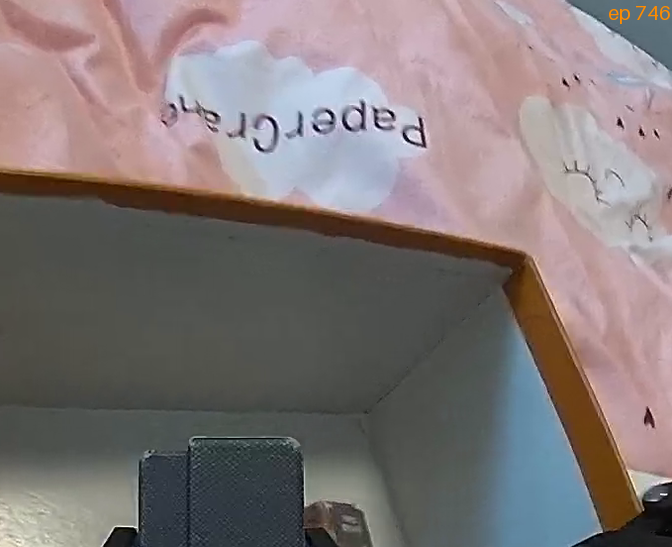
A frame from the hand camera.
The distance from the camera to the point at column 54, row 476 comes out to 23.7 cm.
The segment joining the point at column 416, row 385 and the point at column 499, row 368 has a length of 4.8 cm.
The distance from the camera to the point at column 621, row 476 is 21.4 cm.
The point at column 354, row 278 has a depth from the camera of 24.1 cm.
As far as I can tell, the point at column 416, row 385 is 30.1 cm from the camera.
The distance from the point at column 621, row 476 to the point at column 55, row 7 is 38.9 cm.
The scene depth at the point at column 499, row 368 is 26.3 cm.
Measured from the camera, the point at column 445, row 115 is 46.7 cm away.
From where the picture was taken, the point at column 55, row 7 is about 40.6 cm away.
